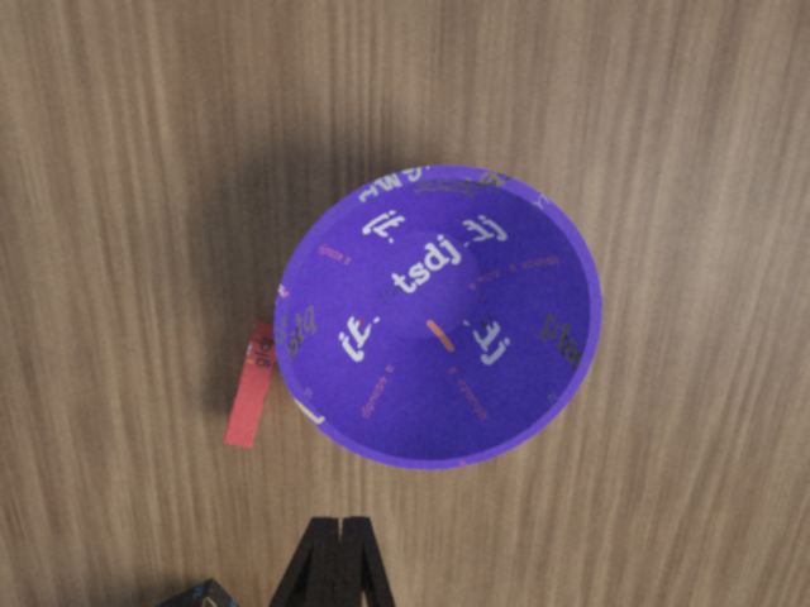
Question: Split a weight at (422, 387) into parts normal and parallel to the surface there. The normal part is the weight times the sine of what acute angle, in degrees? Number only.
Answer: 37

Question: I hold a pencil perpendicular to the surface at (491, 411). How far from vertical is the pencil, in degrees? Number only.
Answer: 66

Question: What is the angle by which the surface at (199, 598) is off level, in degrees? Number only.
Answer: 90

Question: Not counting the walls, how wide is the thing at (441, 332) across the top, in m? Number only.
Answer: 0.108

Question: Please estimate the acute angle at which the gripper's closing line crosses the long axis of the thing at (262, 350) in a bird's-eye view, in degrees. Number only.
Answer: 72

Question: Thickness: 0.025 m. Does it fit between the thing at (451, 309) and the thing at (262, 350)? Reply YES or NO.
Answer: NO.

